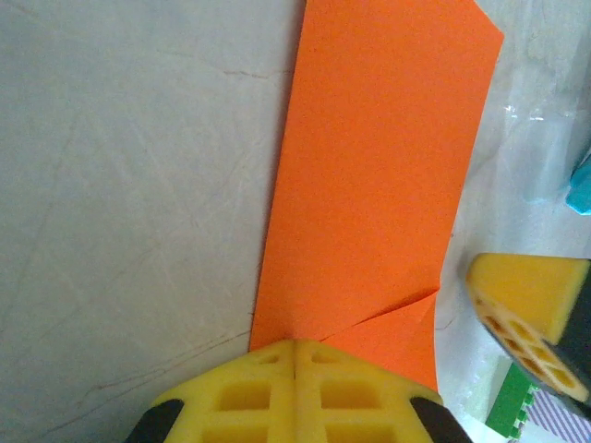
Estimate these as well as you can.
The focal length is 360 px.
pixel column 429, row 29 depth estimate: 10 cm
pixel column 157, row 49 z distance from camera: 5 cm
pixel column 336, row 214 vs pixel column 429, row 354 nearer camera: pixel column 336, row 214
